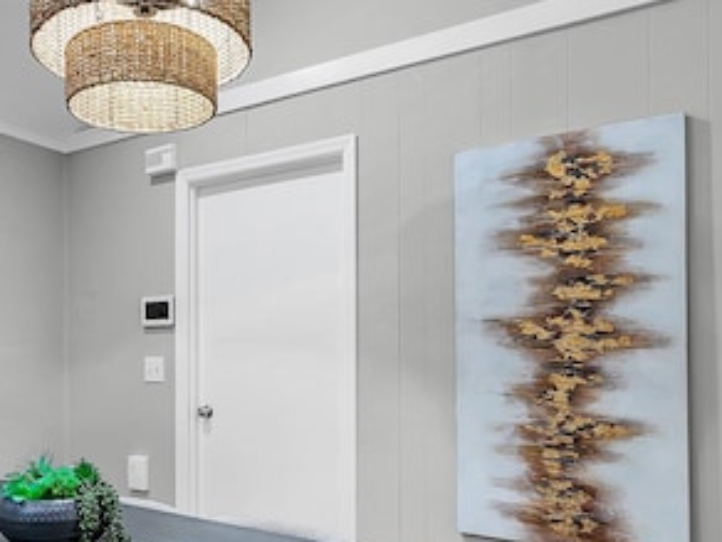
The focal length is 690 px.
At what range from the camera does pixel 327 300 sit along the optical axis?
2902 mm

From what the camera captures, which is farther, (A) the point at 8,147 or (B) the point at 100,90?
(A) the point at 8,147

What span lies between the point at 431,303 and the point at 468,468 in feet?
2.01

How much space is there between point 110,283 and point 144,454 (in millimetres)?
908

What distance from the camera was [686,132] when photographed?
240 centimetres

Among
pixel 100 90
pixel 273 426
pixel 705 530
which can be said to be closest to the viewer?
pixel 100 90

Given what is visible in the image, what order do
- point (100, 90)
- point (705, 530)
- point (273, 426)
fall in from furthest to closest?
point (273, 426), point (705, 530), point (100, 90)

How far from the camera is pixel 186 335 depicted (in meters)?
3.18

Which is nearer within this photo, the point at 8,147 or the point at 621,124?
the point at 621,124

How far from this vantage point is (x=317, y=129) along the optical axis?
2958mm

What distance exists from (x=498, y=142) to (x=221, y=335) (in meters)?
1.41

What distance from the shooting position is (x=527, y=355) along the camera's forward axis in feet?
8.14

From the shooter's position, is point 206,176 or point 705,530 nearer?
point 705,530

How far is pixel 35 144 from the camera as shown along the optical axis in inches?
138

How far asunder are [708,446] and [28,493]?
6.48 feet

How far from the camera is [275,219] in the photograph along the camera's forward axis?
3.06 m

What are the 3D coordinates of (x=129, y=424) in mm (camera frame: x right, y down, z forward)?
(-1180, 779, 3299)

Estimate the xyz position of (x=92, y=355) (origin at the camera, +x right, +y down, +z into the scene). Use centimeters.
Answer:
(-144, 45, 347)

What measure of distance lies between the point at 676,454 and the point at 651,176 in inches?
33.3

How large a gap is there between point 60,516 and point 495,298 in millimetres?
1649

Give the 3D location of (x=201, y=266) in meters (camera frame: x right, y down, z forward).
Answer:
(-0.77, -0.02, 3.22)

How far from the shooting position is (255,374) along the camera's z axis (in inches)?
119

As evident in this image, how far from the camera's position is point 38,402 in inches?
133
